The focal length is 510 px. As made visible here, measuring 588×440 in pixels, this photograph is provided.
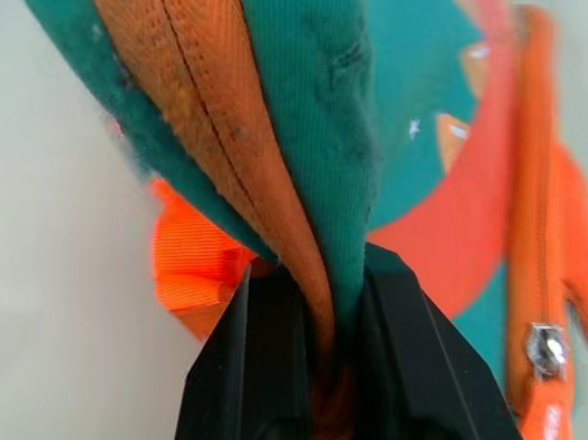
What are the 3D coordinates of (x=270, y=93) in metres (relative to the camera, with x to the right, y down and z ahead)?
(-0.003, -0.015, 0.061)

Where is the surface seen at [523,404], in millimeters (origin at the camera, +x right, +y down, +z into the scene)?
(66, 53, 149)

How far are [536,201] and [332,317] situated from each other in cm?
13.0

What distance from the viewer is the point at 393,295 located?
70 millimetres

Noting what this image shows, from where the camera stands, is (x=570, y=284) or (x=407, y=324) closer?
(x=407, y=324)

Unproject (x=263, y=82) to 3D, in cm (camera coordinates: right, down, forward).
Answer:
(-0.4, -1.7, 6.1)

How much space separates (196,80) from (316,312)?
3.5cm

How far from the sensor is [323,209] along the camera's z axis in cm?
6.6

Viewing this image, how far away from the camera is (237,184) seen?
0.064 meters

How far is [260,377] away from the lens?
2.39 inches

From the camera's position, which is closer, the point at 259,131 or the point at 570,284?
the point at 259,131

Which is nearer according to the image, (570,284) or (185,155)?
(185,155)

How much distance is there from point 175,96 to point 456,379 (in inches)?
1.91

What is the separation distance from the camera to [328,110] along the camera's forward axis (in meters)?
0.062

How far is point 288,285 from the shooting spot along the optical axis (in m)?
0.071

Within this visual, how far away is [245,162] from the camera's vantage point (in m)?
0.062

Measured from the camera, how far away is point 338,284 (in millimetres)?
72

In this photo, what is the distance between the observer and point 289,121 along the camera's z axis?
62 millimetres

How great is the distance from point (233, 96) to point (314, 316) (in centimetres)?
3.2
